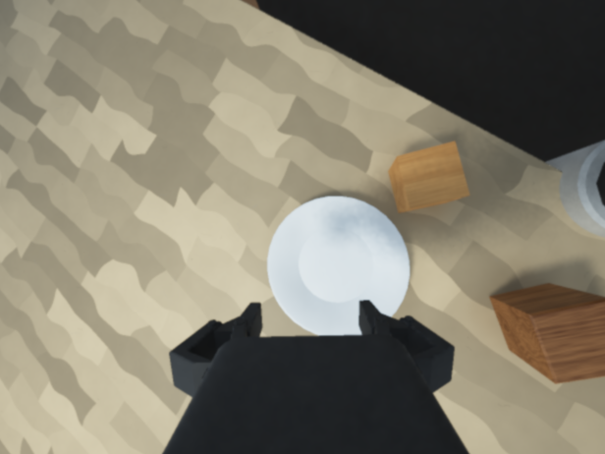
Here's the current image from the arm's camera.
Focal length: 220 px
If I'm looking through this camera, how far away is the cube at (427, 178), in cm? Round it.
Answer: 18
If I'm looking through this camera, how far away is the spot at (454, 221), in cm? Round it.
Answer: 22
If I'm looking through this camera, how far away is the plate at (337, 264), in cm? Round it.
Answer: 24
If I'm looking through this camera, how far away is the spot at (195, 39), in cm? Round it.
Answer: 29
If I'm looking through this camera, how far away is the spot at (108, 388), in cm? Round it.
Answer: 30
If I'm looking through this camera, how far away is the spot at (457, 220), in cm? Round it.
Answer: 22
